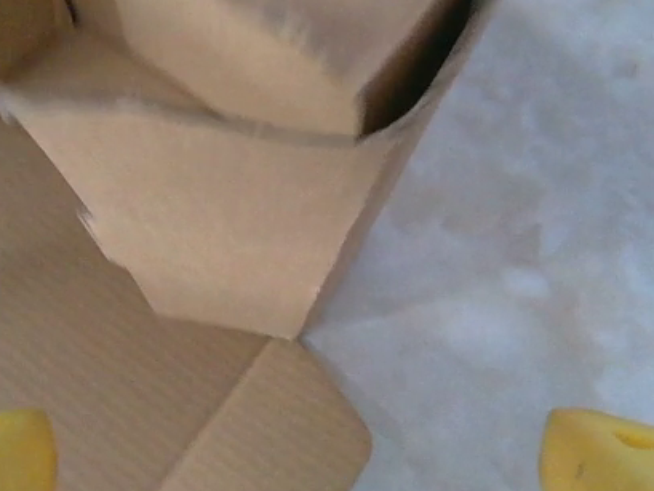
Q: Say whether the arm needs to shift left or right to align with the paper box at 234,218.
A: left
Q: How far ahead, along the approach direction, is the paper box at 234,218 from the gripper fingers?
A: 3.5 cm
